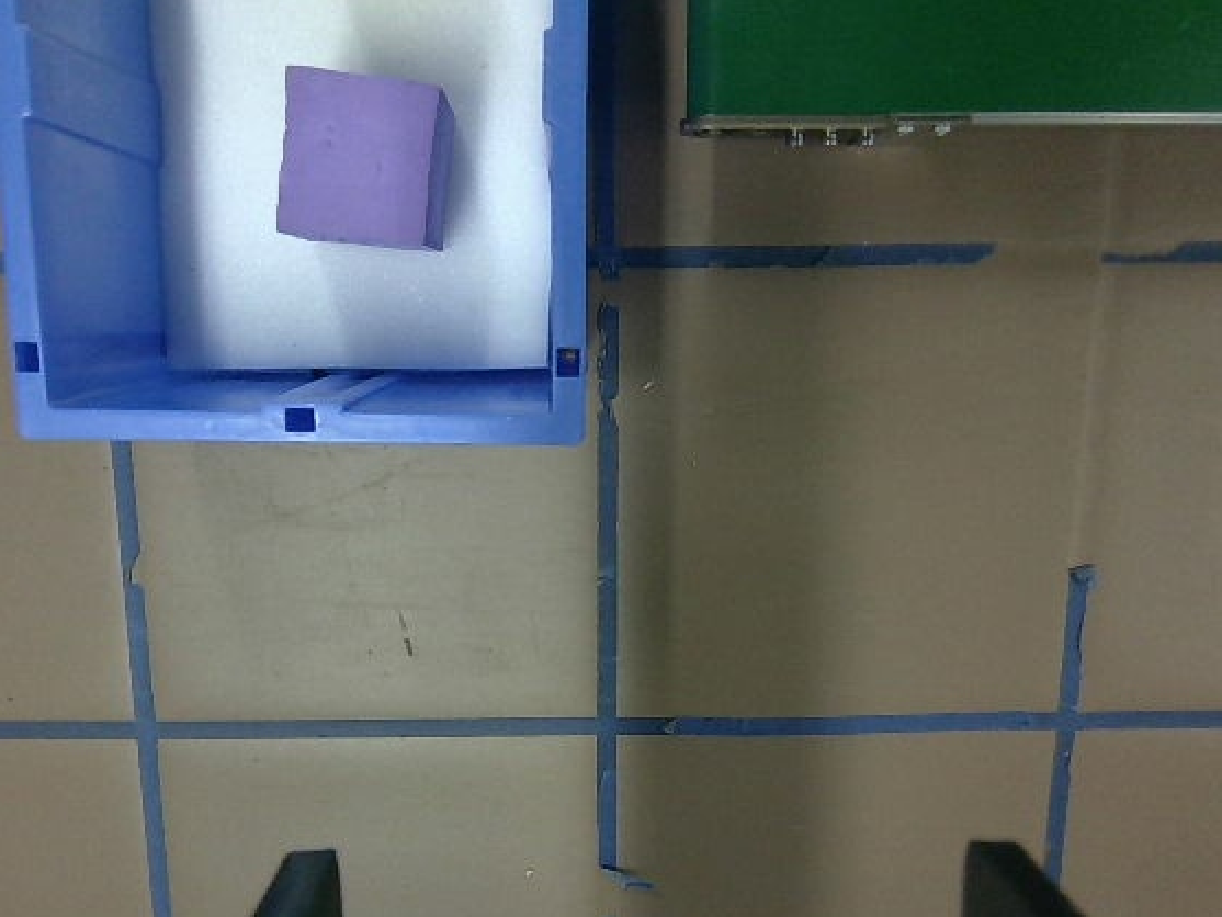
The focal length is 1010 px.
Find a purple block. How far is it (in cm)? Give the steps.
Pixel: (367, 152)
Edges: (357, 242), (372, 78)
Size in pixels = sqrt((372 - 357)**2 + (242 - 78)**2) = 165 px
True size ~ 6.1 cm
Distance = focal length * true size / size in pixels = 1010 * 6.1 / 165 = 37.3 cm
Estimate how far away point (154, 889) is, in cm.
55.9
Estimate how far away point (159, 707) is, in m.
0.537
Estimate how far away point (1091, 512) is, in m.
0.511
